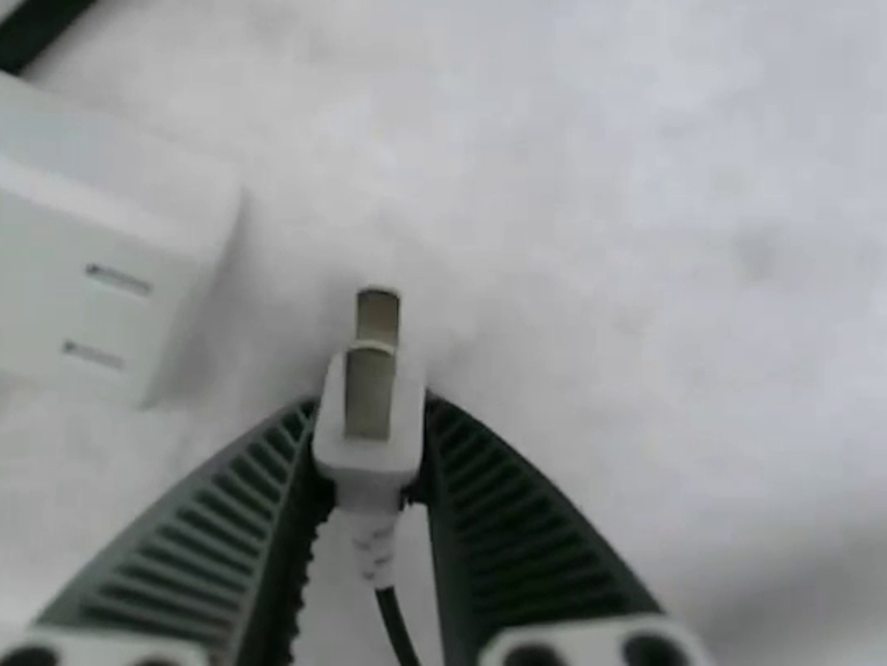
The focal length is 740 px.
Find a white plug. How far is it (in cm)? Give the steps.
Pixel: (372, 404)
Edges: (317, 426), (422, 447)
Size in the image = √((422 - 317)² + (447 - 426)²) = 107 px
Actual size ≈ 1.6 cm
Depth = focal length × actual size / size in the image = 740 × 1.6 / 107 = 11.1 cm
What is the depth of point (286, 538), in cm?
9.4
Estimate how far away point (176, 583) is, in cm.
8.2
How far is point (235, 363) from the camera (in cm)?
15.2
